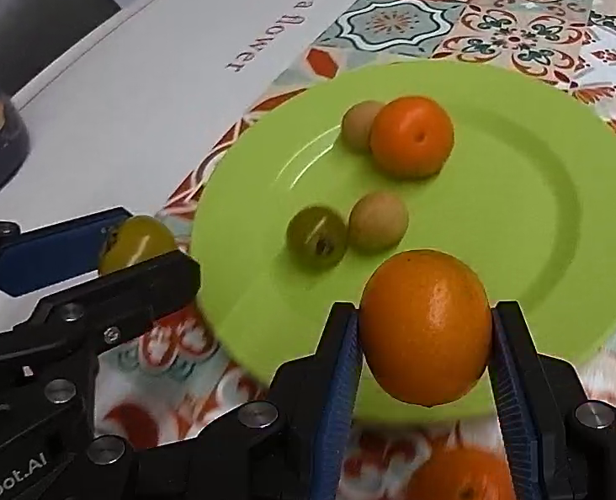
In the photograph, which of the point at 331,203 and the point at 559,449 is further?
the point at 331,203

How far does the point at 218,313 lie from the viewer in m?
0.223

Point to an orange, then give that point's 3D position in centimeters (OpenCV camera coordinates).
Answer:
(427, 327), at (2.4, 1.6, 10.6)

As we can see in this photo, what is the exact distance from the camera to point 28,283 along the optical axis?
153mm

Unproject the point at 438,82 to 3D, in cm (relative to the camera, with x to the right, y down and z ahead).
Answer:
(7.6, -9.9, 29.0)

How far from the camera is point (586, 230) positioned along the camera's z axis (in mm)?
208

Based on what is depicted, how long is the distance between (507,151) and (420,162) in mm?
53

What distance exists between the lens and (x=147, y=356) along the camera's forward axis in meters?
0.242

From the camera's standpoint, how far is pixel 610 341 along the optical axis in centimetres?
18.8

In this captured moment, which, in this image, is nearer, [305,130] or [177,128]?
[305,130]

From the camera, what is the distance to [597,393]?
0.177m

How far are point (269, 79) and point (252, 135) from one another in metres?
0.093

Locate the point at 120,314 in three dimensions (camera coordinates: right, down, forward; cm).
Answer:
(-4.8, 1.7, 12.7)

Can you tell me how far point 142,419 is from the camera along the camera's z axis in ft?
0.729

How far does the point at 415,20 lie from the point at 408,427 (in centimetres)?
31.6

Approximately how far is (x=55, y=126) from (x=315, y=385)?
40.1 cm

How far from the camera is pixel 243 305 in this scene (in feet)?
0.744

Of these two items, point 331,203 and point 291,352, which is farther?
point 331,203
